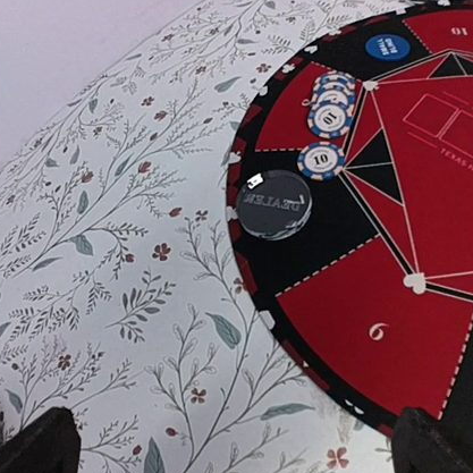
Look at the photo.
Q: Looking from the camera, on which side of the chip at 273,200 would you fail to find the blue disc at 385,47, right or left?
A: left
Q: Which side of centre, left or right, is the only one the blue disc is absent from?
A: left
